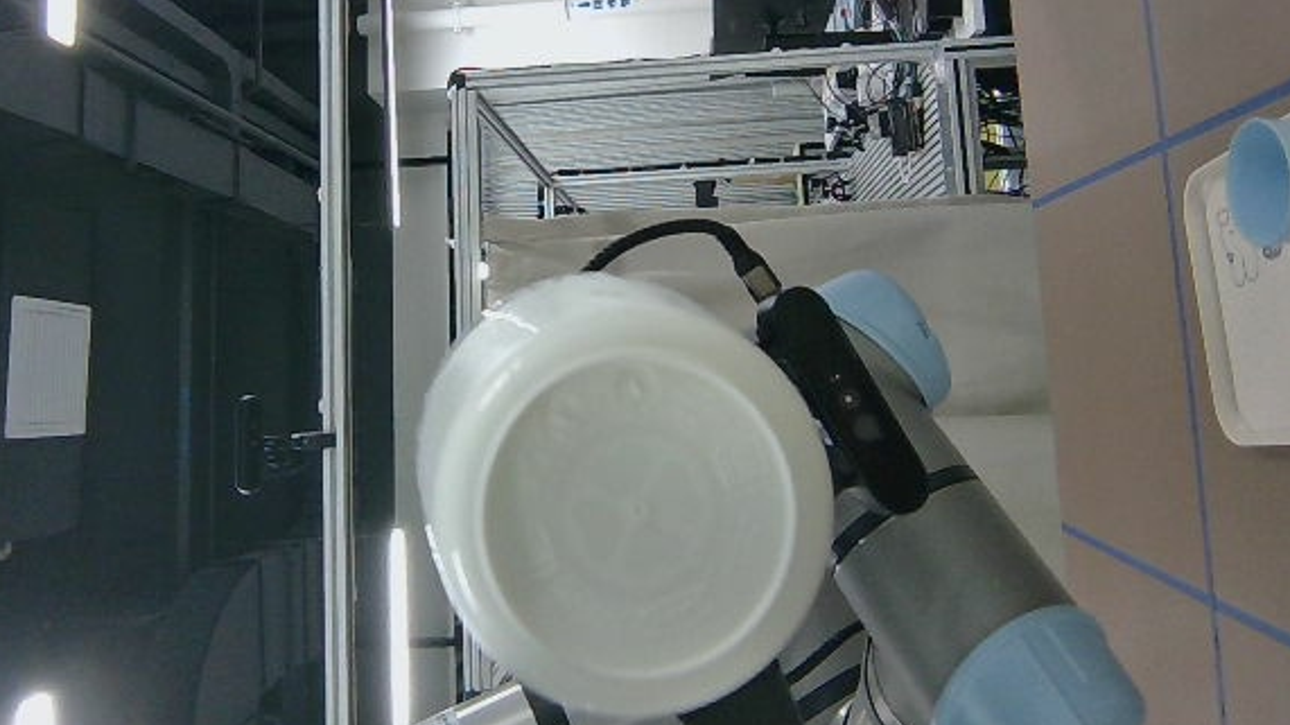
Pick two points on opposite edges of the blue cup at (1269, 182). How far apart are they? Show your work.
Real size ≈ 7.5 cm
Endpoints: (1269, 120), (1269, 247)
Size in the image = 247 - 120 = 127 px
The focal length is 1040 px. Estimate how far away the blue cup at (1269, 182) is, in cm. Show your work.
Distance from the camera = focal length × real size / size in the image = 1040 × 7.5 / 127 = 61.4 cm
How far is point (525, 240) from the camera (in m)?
2.000
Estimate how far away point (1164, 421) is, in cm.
97.0
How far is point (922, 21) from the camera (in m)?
2.108
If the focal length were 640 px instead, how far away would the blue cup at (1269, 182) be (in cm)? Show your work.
Distance from the camera = focal length × real size / size in the image = 640 × 7.5 / 127 = 37.8 cm
